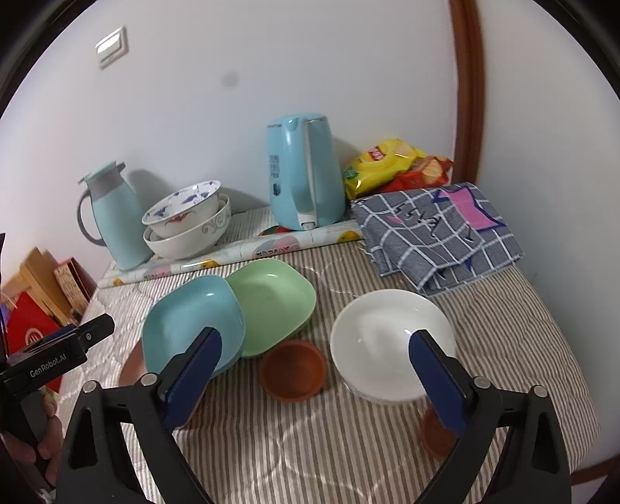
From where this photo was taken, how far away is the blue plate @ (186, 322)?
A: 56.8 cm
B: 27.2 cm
B: 27.2 cm
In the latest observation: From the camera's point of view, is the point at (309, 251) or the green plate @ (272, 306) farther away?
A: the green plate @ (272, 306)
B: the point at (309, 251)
B: the point at (309, 251)
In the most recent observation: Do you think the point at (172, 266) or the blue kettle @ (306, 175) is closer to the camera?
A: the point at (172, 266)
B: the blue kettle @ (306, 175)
B: the blue kettle @ (306, 175)
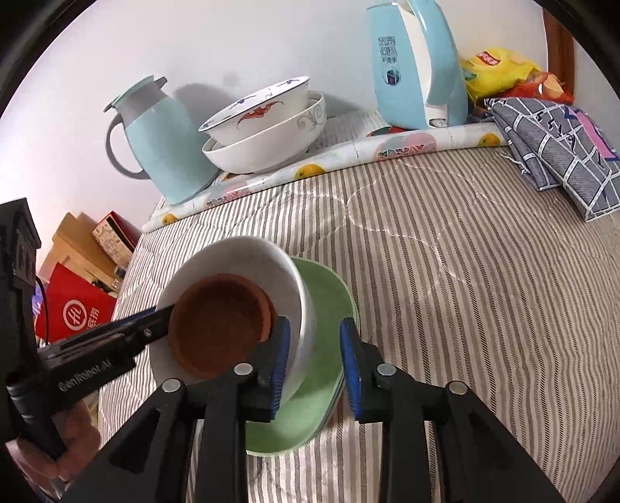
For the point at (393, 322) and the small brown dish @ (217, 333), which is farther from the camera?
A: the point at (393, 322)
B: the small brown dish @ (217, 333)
A: the point at (393, 322)
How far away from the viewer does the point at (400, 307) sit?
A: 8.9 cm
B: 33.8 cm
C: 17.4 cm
C: 17.4 cm
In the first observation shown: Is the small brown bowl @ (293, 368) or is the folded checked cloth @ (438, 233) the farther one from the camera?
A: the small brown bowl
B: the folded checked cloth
B: the folded checked cloth
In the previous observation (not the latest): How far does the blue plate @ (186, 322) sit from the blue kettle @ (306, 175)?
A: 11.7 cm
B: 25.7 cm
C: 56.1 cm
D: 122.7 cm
B: 25.7 cm
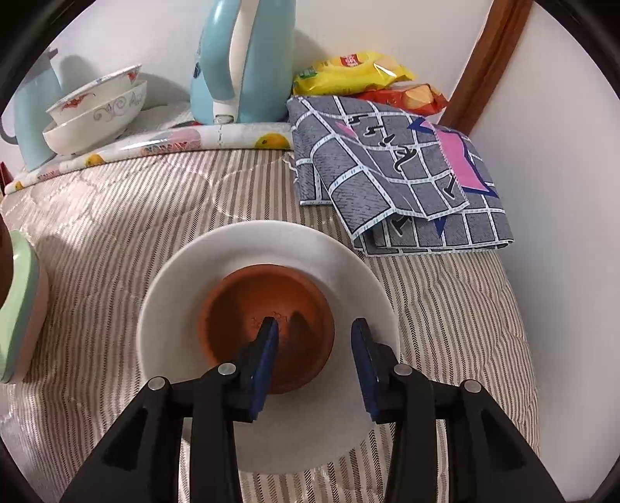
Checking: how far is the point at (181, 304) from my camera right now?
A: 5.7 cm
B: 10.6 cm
B: 10.6 cm
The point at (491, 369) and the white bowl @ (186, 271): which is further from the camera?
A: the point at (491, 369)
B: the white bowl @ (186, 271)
A: the point at (491, 369)
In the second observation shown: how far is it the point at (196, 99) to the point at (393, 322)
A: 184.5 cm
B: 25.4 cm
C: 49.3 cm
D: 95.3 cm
C: 49.3 cm
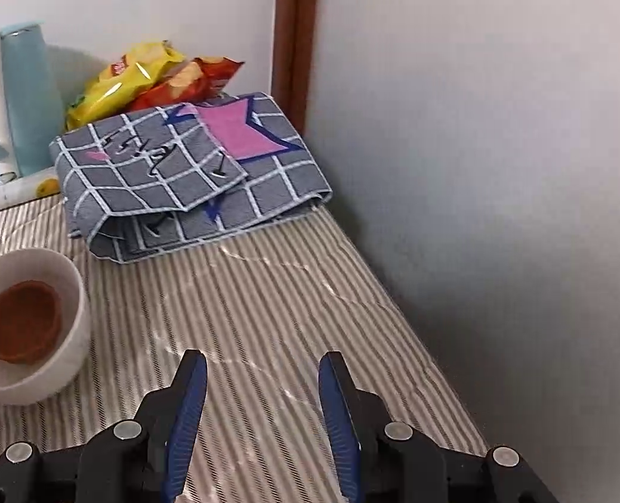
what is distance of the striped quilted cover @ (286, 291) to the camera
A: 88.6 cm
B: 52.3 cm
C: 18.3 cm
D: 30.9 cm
D: 30.9 cm
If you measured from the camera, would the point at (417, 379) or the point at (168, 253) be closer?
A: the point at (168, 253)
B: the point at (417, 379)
B: the point at (417, 379)
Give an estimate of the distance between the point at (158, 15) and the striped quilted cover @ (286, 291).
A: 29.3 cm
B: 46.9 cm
B: 46.9 cm
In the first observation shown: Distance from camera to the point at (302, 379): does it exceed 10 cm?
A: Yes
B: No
A: Yes
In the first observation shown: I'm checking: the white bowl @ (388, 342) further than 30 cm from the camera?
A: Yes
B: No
B: No
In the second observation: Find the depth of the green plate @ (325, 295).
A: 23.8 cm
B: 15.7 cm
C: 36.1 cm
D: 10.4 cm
B: 15.7 cm
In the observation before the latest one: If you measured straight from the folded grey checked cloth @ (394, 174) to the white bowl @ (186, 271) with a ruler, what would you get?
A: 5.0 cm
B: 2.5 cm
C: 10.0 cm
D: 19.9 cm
D: 19.9 cm
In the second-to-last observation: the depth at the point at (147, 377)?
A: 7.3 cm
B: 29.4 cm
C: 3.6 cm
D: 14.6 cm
A: 7.3 cm
